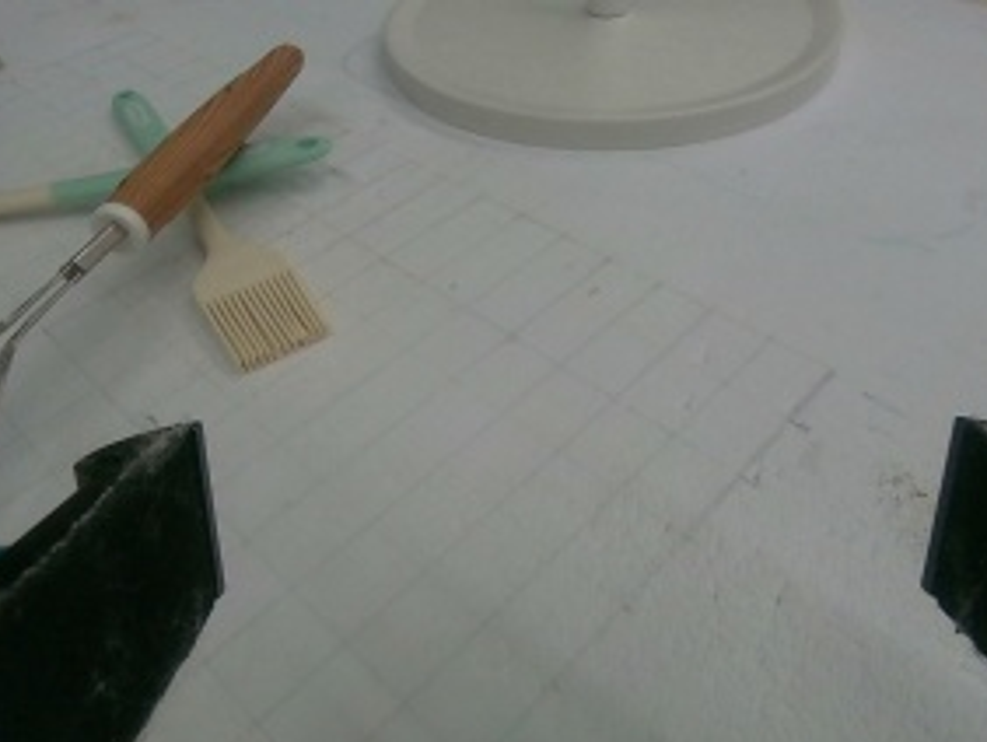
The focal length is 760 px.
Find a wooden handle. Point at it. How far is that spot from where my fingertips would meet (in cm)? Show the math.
Where the fingertips would meet: at (551, 462), depth: about 11.2 cm
Wooden handle: at (176, 166), depth: about 24.1 cm
Ahead = object depth - fingertip depth = 24.1 - 11.2 = 12.9 cm
Right of the fingertips: about -10.9 cm
Down from the fingertips: about -8.6 cm
Total distance = sqrt(ahead^2 + right^2 + down^2) = sqrt(12.9^2 + (-10.9)^2 + (-8.6)^2) = 19.0 cm
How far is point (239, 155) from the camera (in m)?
0.274
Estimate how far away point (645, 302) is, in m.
0.233
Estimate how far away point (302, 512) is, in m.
0.190
